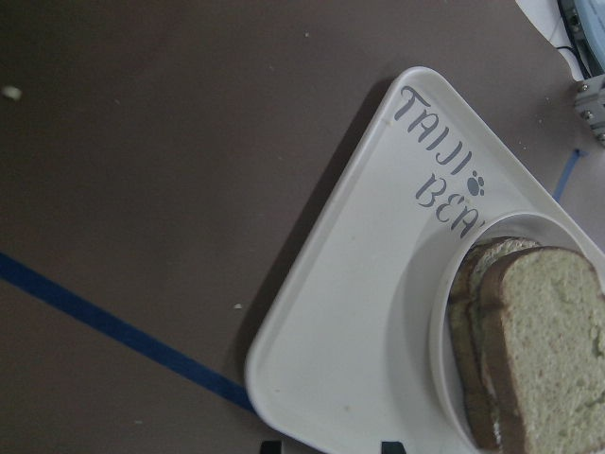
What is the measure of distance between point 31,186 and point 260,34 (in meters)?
0.151

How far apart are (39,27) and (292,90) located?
0.443ft

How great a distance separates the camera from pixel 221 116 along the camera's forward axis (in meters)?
0.248

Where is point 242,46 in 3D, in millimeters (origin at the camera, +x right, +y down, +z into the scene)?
(-35, -107, 257)

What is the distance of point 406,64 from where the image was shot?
1.041 ft

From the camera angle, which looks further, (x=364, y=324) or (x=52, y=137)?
(x=364, y=324)

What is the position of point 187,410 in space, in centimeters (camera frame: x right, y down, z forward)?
(-6.1, 9.5, 23.2)

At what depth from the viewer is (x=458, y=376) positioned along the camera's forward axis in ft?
1.030

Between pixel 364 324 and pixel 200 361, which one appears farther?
pixel 364 324

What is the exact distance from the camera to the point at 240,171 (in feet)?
0.826

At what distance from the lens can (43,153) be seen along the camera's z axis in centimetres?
20.6

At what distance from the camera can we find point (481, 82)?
1.168ft

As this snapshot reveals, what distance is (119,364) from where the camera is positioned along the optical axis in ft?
0.714

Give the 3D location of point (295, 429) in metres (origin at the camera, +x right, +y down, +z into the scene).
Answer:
(-0.004, 0.114, 0.249)

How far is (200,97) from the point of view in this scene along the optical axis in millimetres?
243

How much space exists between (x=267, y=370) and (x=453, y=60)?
0.881 ft

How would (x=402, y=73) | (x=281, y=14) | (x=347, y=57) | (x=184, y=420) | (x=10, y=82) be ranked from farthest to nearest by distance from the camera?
(x=402, y=73), (x=347, y=57), (x=281, y=14), (x=184, y=420), (x=10, y=82)

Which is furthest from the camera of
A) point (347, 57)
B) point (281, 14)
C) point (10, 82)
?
point (347, 57)

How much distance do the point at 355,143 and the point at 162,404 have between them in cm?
19.4

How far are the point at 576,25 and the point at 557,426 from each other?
37.2 cm

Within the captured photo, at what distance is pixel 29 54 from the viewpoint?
0.672 ft

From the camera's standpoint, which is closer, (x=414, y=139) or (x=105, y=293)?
(x=105, y=293)

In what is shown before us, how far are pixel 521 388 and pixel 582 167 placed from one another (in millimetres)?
248
